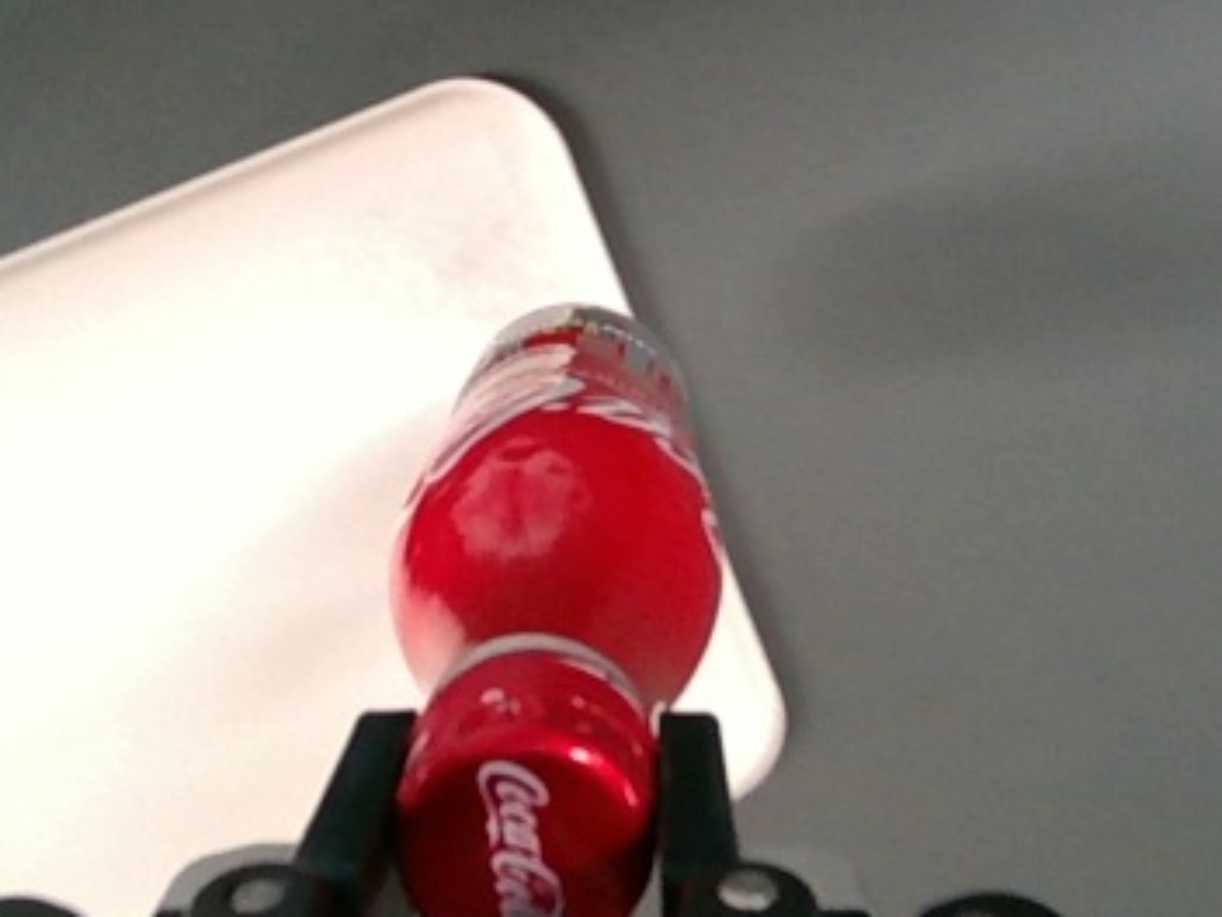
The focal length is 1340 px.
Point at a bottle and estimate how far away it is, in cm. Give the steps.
Location: (560, 564)
Edges: (400, 635), (706, 635)
Apparent span = 706 - 400 = 306 px
Actual span ≈ 4.1 cm
Distance = focal length × actual span / apparent span = 1340 × 4.1 / 306 = 18.0 cm
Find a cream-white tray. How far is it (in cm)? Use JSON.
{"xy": [12, 557], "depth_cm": 47.1}
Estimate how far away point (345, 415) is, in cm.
45.5
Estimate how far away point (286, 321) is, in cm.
45.0
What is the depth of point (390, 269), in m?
0.444
